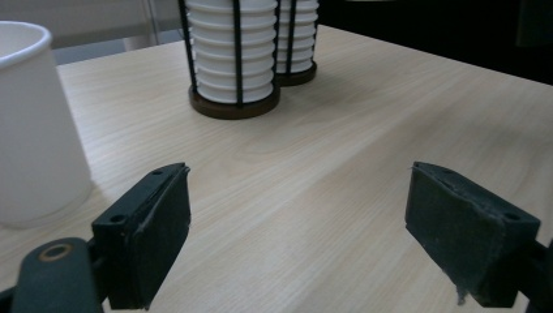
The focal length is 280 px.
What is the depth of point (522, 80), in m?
0.423
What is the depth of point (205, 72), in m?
0.283
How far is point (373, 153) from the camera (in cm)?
26.3
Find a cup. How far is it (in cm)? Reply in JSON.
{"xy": [44, 172], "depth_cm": 16.8}
